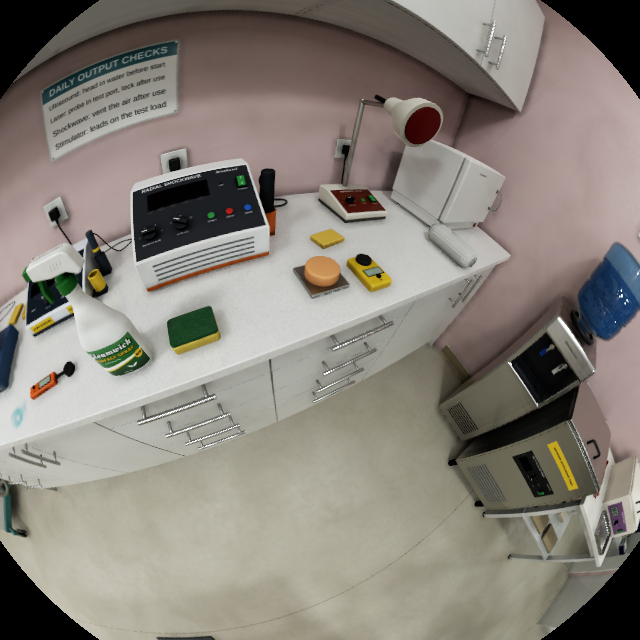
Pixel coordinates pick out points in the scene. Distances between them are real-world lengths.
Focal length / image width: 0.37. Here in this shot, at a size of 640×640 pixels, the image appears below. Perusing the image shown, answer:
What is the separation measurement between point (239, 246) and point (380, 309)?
1.151ft

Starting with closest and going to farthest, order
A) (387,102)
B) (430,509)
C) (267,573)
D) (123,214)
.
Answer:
(387,102), (123,214), (267,573), (430,509)

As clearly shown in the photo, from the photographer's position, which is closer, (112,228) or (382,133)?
(112,228)

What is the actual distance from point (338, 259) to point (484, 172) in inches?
27.77

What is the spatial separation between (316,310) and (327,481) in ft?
3.250

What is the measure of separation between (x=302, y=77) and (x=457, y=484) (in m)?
2.063

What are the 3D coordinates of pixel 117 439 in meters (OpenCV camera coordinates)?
(-0.589, 0.347, 0.435)

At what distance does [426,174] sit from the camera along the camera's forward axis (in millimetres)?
719

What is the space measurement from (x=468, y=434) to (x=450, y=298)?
34.47 inches

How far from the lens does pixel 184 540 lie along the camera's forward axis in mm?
655

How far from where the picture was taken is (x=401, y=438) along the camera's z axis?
3.876 feet

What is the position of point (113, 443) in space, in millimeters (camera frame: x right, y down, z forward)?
(-623, 373, 439)

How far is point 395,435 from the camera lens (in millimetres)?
1191

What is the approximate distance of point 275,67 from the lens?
0.402 m

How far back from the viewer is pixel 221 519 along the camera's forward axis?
786 mm

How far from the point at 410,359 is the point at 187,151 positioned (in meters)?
1.654

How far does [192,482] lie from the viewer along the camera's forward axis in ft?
2.866

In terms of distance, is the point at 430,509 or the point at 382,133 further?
the point at 430,509

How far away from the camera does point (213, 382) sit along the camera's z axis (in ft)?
1.546

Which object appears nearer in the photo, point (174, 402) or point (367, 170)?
point (174, 402)

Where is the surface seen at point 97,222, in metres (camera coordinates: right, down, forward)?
(-0.737, -0.323, 0.475)

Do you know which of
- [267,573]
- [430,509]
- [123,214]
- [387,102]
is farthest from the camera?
[430,509]

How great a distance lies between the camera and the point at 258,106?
0.498 metres
